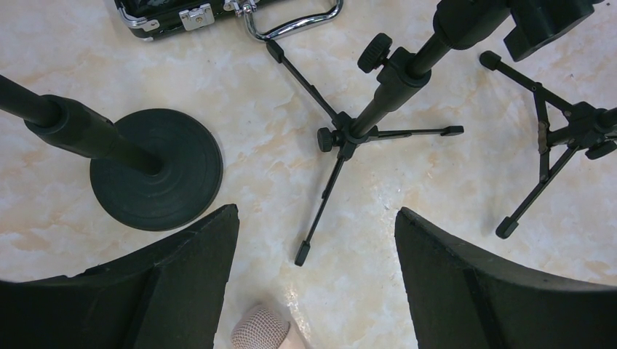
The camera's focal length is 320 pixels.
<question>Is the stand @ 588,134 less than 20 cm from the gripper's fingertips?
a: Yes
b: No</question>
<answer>b: No</answer>
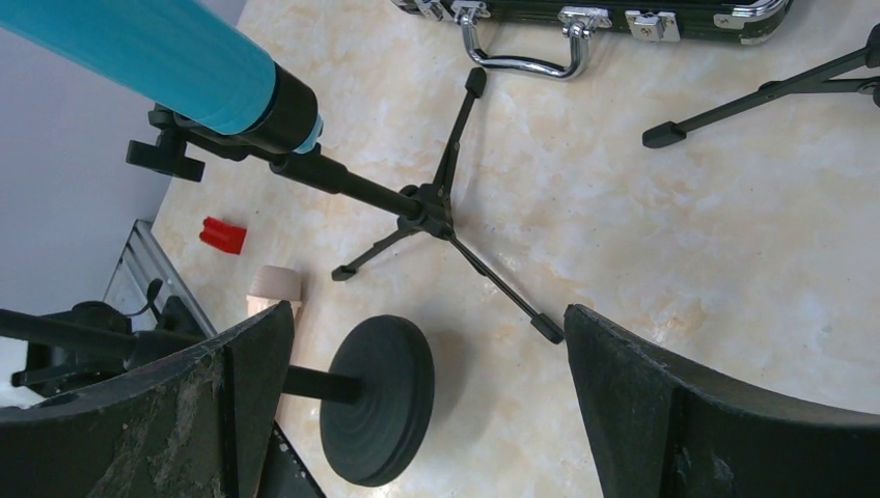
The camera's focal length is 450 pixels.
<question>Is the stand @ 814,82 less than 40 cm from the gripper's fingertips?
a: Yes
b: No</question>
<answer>a: Yes</answer>
